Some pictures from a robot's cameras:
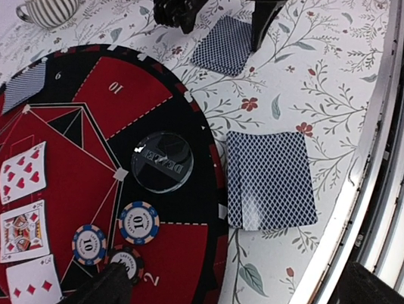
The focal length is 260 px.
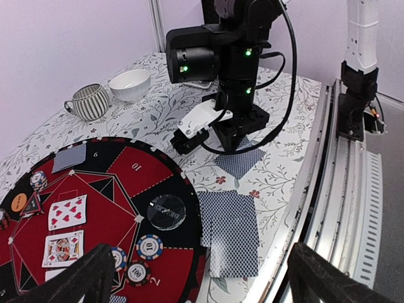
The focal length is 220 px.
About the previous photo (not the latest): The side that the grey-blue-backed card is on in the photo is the right.
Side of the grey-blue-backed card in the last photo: left.
